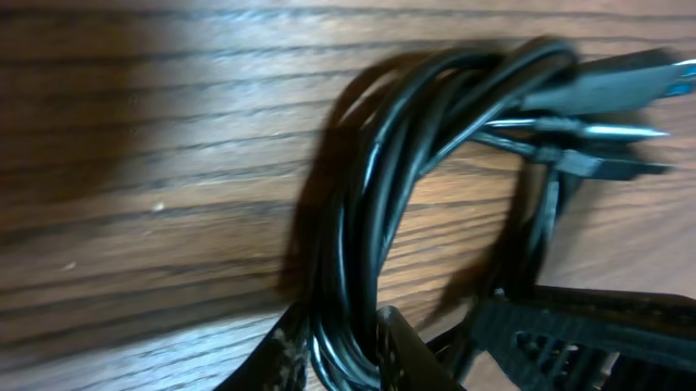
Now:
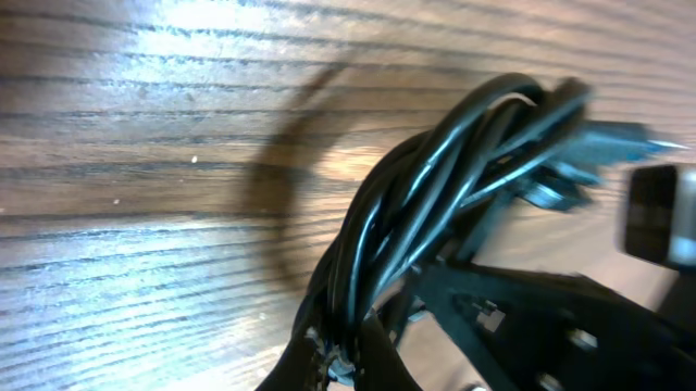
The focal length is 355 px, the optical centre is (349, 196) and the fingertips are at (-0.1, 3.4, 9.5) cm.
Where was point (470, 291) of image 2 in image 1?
[543, 332]
